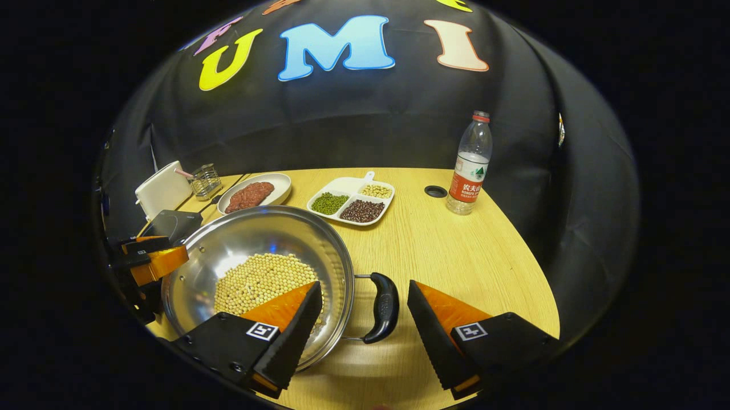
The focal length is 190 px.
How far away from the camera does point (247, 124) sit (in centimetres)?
47.3

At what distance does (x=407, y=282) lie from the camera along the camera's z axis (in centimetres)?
22.1

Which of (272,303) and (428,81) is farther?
(428,81)

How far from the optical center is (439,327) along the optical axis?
75mm

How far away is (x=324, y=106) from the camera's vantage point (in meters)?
0.450

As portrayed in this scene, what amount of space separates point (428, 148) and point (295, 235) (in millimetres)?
469

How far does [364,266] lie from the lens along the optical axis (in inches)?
9.82

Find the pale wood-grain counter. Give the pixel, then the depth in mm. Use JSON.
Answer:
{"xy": [455, 250], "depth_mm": 262}

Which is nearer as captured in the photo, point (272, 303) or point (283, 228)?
point (272, 303)

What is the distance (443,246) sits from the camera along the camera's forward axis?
27.2 centimetres

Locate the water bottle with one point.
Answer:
(470,164)

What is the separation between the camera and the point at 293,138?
514 mm

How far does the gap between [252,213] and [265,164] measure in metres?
0.410

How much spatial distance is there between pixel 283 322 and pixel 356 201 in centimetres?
31.1

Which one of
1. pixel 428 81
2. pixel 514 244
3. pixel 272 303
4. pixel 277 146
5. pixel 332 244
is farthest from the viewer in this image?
pixel 277 146

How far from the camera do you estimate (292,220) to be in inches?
9.68

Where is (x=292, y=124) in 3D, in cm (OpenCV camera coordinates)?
(-23.1, -30.3, 48.5)

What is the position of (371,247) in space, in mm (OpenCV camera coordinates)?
(8, 68, 281)

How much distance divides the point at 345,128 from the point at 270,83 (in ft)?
1.055

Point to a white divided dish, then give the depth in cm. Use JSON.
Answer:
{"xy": [351, 200], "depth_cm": 37.2}
